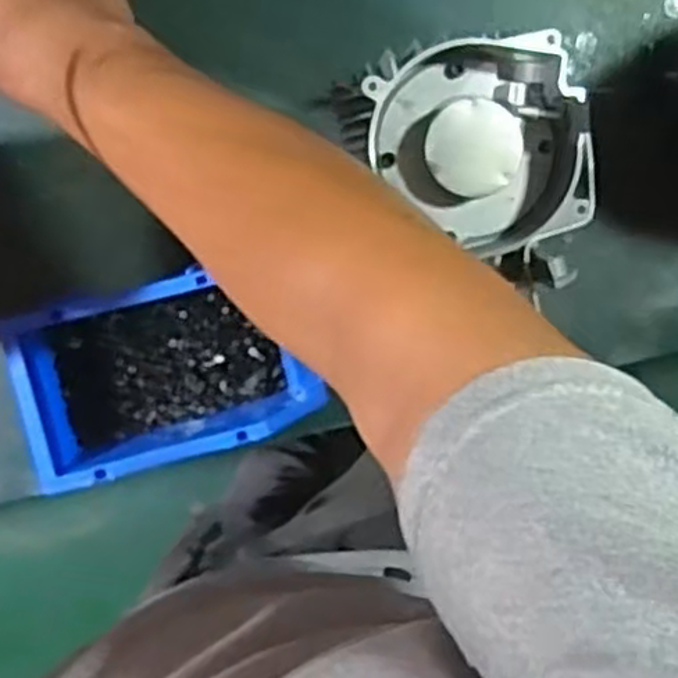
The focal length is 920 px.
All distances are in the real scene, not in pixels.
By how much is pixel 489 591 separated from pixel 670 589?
0.160 feet

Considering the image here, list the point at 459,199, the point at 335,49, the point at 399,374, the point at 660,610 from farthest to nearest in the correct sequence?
the point at 335,49, the point at 459,199, the point at 399,374, the point at 660,610

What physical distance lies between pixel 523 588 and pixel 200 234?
206 mm

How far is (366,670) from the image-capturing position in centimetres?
26.0

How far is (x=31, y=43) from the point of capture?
0.456 meters

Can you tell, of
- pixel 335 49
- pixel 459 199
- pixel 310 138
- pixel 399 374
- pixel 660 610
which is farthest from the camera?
pixel 335 49

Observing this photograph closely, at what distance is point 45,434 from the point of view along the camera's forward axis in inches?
23.96

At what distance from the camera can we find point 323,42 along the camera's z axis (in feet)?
2.135

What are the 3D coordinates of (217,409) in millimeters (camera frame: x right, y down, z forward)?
(-82, 47, 659)

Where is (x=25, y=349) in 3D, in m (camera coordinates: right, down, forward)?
(-0.191, 0.004, 0.598)

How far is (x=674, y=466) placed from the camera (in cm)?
23.9

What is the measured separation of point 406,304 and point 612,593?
118 mm

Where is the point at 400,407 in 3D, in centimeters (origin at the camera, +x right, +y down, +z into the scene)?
(2.1, 2.2, 30.8)

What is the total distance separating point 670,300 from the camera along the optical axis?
0.685 m

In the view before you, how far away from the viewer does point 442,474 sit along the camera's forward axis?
0.264m

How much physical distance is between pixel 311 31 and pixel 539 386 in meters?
0.456

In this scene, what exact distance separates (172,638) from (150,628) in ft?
0.044

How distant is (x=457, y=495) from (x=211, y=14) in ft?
1.590

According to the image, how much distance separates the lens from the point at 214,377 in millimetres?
658

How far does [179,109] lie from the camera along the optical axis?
0.382 m

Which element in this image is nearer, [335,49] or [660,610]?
[660,610]

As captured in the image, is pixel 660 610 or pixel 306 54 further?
pixel 306 54
